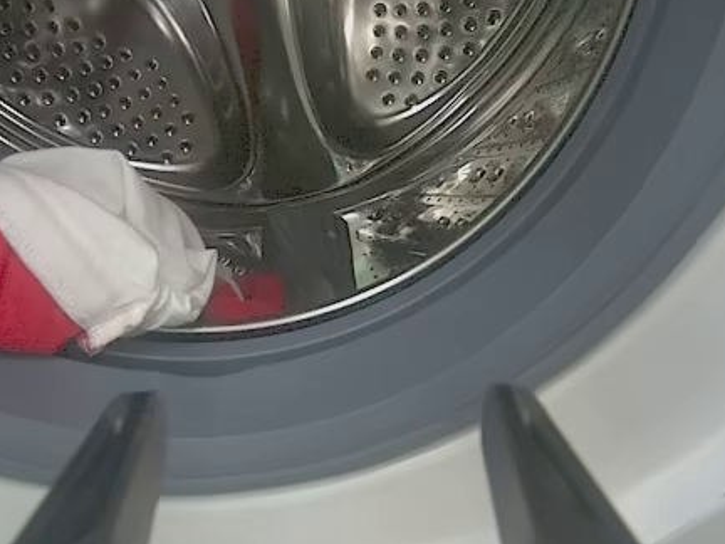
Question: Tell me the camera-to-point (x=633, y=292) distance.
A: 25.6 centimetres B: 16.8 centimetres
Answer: A

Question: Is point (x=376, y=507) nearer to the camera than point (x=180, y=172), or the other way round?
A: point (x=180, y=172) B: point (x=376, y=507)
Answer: B

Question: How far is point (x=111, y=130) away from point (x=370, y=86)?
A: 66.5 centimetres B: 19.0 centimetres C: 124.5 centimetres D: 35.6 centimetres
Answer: B

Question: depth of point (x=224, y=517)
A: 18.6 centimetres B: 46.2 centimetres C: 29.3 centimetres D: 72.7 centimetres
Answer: C

